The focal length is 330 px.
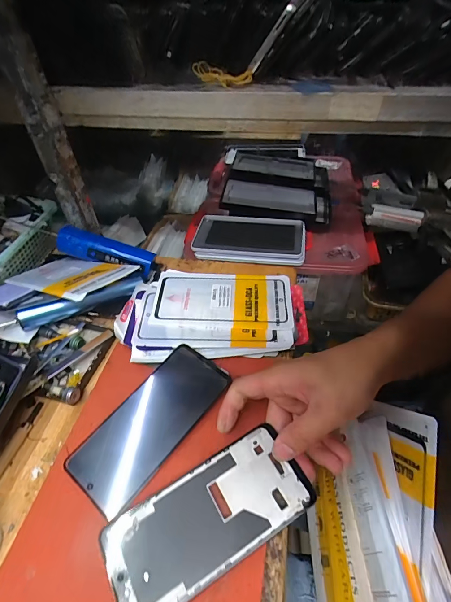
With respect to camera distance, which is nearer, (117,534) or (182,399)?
(117,534)

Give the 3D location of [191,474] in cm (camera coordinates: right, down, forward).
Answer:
(-3.0, 15.0, 28.7)

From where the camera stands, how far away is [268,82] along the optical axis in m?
0.338

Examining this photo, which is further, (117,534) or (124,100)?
(124,100)

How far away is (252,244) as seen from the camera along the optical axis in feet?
1.777

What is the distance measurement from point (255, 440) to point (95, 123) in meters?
0.386

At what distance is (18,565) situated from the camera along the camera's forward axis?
0.261 metres

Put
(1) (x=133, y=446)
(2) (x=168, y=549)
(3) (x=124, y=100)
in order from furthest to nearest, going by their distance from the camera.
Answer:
1. (3) (x=124, y=100)
2. (1) (x=133, y=446)
3. (2) (x=168, y=549)

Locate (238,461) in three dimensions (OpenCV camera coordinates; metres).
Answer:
(0.011, 0.140, 0.291)

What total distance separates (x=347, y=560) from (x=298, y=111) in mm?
423

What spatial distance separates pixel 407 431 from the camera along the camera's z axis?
0.302m

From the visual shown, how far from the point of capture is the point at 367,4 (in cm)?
29.8

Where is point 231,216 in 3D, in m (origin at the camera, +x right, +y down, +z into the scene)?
(0.010, -0.150, 0.593)

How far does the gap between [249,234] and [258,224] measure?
3.3 cm

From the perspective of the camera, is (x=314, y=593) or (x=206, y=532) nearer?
(x=206, y=532)

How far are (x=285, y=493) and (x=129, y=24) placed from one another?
1.489 feet

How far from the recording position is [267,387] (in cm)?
29.7

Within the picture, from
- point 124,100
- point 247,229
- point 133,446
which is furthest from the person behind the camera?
point 247,229

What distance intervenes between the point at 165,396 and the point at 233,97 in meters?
0.312

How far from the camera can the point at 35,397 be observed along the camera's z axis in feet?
1.196

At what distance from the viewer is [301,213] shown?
0.564m

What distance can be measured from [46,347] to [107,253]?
0.464ft

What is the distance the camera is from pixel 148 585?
0.805 ft
